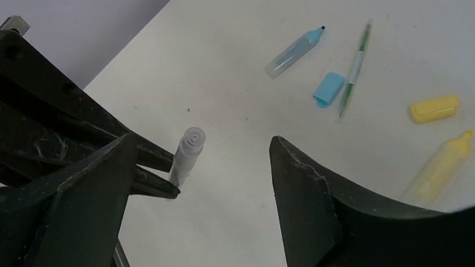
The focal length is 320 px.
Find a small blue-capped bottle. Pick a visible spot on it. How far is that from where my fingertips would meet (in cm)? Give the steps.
Where the fingertips would meet: at (202, 144), depth ≈ 14.9 cm
Small blue-capped bottle: at (306, 42), depth ≈ 45.9 cm
Forward = object depth − fingertip depth = 45.9 − 14.9 = 31.0 cm
Right of the fingertips ≈ 13.6 cm
Down from the fingertips ≈ -11.1 cm
Distance = √(forward² + right² + down²) = √(31.0² + 13.6² + (-11.1)²) = 35.6 cm
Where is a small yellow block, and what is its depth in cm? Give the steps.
Position in the image: (438, 108)
Opposite edges: (432, 99), (437, 119)
Span in pixels = √((437 − 432)² + (119 − 99)²) = 21 px
Real span ≈ 2.3 cm
Distance = focal length × real span ÷ span in pixels = 320 × 2.3 ÷ 21 = 35.0 cm
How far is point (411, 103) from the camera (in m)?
0.37
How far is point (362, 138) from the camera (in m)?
0.38
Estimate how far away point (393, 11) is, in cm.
42.9
